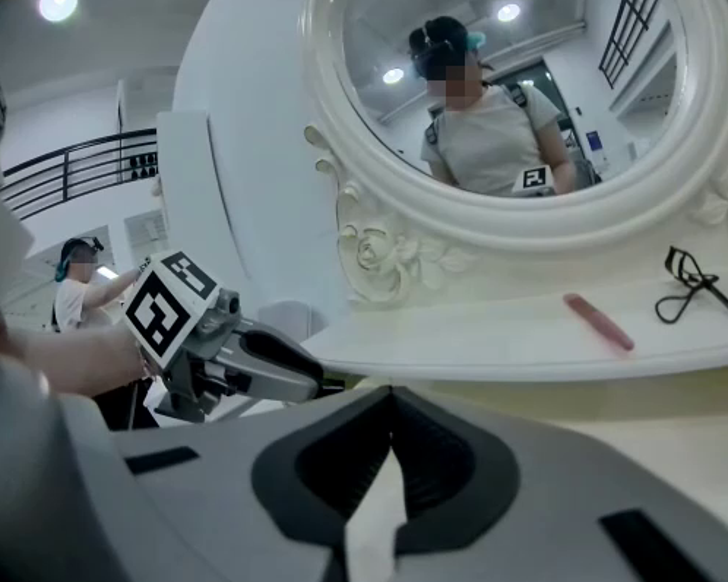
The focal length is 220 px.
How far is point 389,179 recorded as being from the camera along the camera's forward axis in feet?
0.792

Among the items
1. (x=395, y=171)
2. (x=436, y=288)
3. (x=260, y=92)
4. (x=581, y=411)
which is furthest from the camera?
(x=260, y=92)

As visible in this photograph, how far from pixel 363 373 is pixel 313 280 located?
1.229 ft

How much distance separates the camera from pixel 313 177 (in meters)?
0.416

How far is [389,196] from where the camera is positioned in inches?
9.95

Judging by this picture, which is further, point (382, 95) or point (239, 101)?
point (239, 101)

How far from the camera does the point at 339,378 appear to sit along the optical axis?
9.38 inches

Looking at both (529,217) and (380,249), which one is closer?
(529,217)

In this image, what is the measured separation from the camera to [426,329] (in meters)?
0.231

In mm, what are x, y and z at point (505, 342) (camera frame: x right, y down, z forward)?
(108, 42, 148)

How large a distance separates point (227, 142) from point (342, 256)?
2.623 ft

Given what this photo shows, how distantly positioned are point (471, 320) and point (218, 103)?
1.216 metres

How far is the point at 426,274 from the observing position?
0.273m

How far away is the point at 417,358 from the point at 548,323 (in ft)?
0.376

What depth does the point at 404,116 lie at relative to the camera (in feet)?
0.784

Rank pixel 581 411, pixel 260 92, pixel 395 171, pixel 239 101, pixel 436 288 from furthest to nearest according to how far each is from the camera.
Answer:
pixel 239 101
pixel 260 92
pixel 436 288
pixel 395 171
pixel 581 411

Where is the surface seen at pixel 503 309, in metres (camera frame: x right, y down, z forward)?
(0.142, 0.020, 0.199)

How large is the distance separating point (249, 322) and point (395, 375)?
0.178 m

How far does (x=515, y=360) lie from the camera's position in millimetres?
125

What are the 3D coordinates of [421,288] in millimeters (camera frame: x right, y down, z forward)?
(77, -3, 286)

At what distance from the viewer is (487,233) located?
19.1 cm

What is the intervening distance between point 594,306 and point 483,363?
0.349 feet

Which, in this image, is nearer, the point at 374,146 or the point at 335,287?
the point at 374,146
